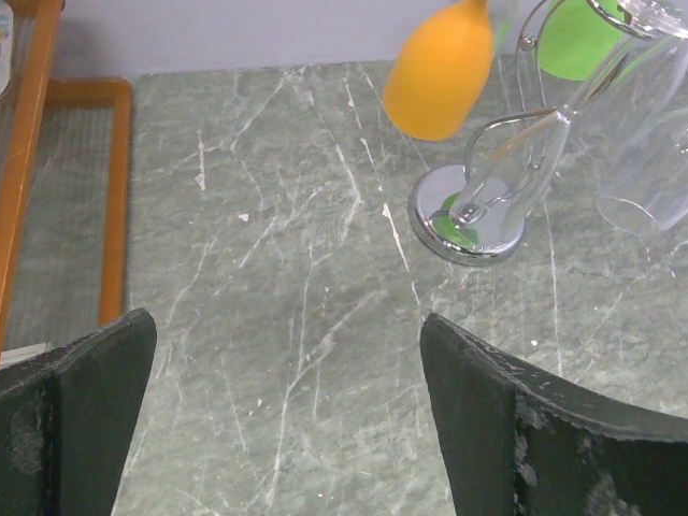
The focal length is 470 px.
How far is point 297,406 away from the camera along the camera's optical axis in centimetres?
45.6

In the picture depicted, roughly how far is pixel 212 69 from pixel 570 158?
0.54 meters

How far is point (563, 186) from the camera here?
25.93 inches

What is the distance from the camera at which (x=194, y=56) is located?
65.4 centimetres

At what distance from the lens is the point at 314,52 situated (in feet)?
2.29

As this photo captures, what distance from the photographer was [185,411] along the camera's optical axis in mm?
436

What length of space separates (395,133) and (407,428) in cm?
39.7

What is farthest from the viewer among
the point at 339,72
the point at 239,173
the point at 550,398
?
the point at 339,72

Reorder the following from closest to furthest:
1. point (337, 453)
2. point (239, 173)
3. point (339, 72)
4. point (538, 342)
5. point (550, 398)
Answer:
point (550, 398)
point (337, 453)
point (538, 342)
point (239, 173)
point (339, 72)

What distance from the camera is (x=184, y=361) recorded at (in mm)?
459

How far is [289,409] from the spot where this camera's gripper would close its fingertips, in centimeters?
33.5

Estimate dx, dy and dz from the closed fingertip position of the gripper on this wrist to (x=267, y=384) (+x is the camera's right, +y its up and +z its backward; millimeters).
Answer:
(-60, -109, -314)

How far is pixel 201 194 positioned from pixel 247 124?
13.2 cm

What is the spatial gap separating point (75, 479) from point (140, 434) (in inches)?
14.73

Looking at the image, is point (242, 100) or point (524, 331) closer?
point (524, 331)

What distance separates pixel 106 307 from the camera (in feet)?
1.50

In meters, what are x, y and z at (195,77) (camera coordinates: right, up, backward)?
(-0.218, 0.263, -0.662)

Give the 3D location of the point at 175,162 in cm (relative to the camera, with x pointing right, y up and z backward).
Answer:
(-21.7, 12.2, -58.1)

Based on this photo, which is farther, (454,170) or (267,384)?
(454,170)

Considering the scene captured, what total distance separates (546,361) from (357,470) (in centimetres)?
24.1

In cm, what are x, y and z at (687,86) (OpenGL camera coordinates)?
(57.0, 28.6, -81.8)

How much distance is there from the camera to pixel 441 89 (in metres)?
0.39

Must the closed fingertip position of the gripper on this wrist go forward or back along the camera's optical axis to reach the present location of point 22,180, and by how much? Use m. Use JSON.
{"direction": "forward", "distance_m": 0.206}

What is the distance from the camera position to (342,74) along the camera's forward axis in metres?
0.71

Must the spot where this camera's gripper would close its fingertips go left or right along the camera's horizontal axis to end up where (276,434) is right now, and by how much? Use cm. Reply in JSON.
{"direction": "left", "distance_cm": 4.7}

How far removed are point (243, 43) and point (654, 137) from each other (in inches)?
20.55

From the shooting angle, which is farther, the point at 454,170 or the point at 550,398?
the point at 454,170
